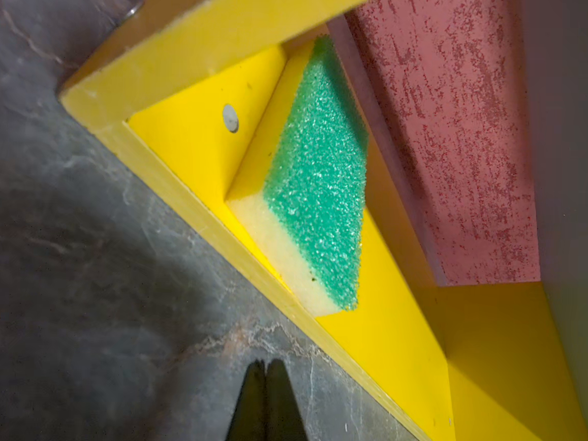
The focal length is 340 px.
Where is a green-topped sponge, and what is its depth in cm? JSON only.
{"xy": [294, 197], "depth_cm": 11.9}
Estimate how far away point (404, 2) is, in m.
0.380
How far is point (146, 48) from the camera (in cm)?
6.8
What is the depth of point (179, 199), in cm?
10.6
